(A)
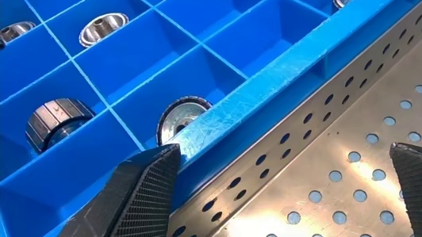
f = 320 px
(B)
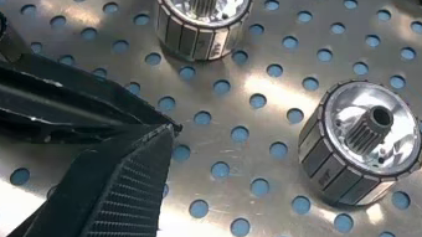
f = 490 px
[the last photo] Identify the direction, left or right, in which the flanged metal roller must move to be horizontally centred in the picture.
left
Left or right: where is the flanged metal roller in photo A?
left
